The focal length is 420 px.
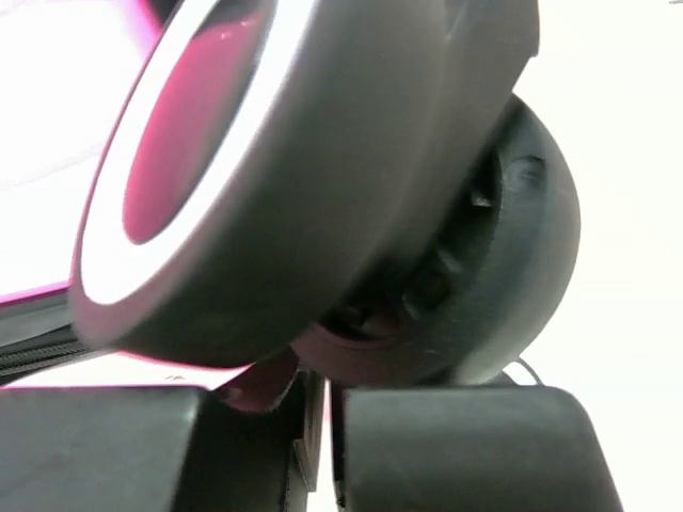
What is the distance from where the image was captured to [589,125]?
0.998 feet

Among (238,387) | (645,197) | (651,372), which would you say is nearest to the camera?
(238,387)

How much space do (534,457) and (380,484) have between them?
0.011 m

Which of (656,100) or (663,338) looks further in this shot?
(656,100)

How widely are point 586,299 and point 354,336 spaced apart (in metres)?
0.194

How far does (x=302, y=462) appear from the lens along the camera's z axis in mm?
70

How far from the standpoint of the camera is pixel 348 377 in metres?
0.084

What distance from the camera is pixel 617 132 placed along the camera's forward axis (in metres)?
0.296

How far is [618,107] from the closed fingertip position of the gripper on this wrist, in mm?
295

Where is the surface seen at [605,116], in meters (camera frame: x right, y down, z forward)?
(0.193, -0.105, 0.307)

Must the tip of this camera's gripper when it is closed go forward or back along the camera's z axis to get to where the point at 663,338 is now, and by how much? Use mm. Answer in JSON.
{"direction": "forward", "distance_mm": 65}

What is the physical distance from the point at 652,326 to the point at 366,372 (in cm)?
20.7

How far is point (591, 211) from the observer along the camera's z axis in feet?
0.862

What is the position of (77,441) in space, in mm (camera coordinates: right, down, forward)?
(-20, 14, 31)

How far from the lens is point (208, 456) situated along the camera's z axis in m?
0.035

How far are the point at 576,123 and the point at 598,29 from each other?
0.432 feet

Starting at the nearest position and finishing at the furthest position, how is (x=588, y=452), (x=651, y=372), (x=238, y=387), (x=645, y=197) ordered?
(x=588, y=452), (x=238, y=387), (x=651, y=372), (x=645, y=197)

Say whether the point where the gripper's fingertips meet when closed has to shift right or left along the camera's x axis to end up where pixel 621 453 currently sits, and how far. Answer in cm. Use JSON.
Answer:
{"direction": "right", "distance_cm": 13.1}

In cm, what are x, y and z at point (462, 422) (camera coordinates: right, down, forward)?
(0.9, 1.2, 3.2)

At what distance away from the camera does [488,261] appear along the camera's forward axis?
0.079 meters

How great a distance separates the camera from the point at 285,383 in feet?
0.262

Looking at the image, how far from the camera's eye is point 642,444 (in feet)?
0.623

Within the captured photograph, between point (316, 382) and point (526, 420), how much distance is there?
6.4 centimetres

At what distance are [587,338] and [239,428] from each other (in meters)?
0.227

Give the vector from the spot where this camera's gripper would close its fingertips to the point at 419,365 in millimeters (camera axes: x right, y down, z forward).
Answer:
(20, 1, -68)

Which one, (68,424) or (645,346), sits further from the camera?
(645,346)

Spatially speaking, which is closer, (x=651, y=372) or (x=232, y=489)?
(x=232, y=489)
